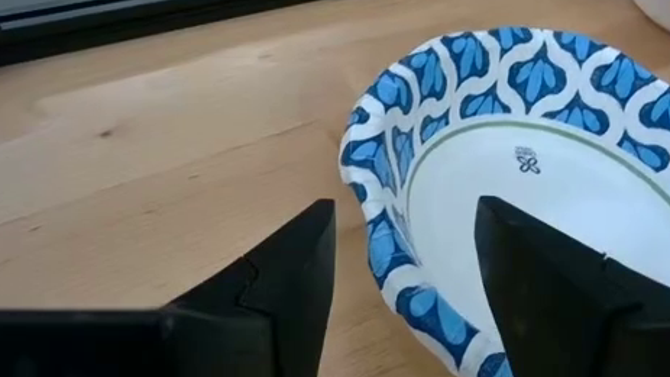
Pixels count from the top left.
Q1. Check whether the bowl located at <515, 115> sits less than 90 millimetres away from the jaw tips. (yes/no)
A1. no

